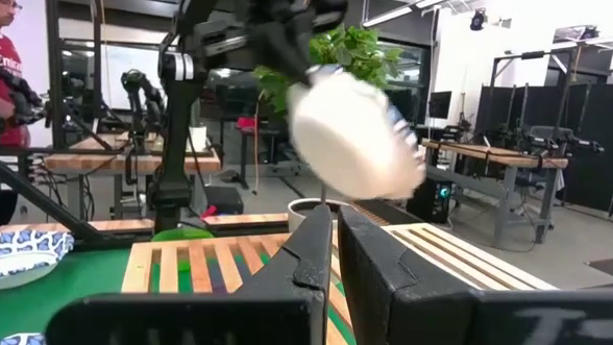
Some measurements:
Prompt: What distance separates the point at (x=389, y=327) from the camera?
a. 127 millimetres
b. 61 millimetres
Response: b

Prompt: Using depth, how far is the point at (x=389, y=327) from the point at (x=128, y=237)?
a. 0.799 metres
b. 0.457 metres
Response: a

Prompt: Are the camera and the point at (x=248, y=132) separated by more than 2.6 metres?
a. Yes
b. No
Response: a

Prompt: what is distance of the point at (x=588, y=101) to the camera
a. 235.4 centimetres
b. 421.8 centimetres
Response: b

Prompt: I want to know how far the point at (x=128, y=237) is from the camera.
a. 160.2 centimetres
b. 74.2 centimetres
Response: b

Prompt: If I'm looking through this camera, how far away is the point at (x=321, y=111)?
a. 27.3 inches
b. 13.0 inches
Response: b

